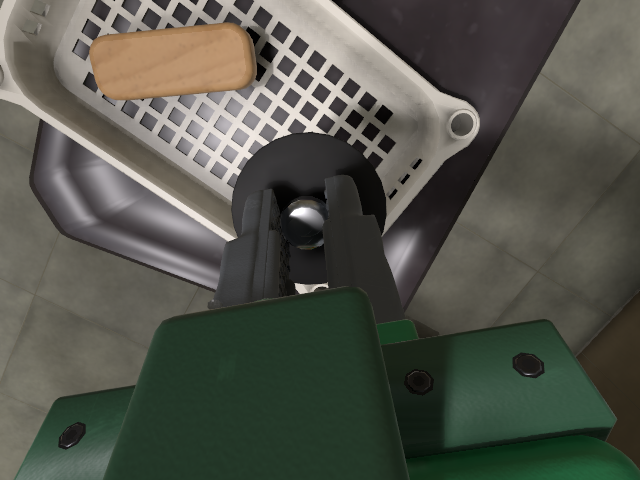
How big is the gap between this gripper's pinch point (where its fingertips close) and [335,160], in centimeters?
2.5

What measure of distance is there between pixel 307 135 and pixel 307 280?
0.062 m

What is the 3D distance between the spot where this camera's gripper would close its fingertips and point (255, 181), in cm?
2.6

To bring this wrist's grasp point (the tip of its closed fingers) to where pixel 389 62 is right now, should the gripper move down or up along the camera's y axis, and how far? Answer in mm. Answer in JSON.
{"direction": "up", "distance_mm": 92}

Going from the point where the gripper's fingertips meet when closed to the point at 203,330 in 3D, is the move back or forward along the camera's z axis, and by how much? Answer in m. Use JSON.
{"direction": "back", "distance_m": 0.103}

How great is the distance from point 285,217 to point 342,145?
3.9 cm

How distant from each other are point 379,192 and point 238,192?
2.30 inches

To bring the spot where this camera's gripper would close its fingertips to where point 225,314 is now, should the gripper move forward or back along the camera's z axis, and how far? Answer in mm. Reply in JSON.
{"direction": "back", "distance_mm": 102}

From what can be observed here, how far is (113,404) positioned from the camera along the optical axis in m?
0.074

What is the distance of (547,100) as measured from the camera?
0.722m

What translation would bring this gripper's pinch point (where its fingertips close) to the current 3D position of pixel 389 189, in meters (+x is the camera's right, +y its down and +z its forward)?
(0.054, -0.025, 0.121)

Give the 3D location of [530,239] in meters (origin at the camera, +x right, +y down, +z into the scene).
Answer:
(0.424, -0.001, 0.810)

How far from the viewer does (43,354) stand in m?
0.911

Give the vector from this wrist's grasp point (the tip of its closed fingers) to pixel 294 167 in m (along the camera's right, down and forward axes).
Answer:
(-0.005, -0.018, 0.003)

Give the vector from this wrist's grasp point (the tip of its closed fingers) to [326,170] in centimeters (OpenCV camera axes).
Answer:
(0.8, -1.7, 0.3)

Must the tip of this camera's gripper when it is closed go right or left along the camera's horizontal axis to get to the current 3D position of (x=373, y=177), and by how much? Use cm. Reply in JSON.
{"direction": "right", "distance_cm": 2.7}

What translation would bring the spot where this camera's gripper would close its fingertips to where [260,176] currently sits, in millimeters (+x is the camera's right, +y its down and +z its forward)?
(-19, -15, 6)

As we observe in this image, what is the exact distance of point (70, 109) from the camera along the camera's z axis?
26.1cm

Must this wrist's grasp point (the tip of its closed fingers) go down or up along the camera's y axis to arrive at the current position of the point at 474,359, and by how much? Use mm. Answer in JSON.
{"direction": "down", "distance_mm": 31}

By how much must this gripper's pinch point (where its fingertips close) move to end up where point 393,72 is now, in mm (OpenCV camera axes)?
(50, -90, 83)
